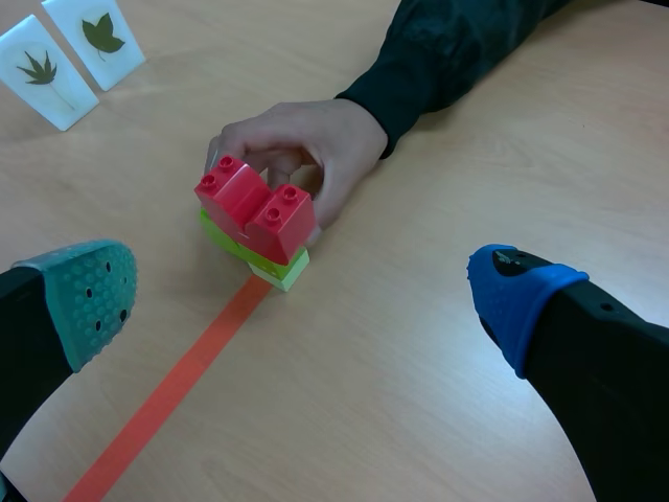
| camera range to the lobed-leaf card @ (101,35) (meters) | 0.41 |
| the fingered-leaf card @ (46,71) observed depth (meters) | 0.38 |
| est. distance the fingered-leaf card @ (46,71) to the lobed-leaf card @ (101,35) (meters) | 0.07 |
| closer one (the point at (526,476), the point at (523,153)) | point at (526,476) |
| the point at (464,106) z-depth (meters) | 0.40 |
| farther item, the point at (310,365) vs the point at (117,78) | point at (117,78) |
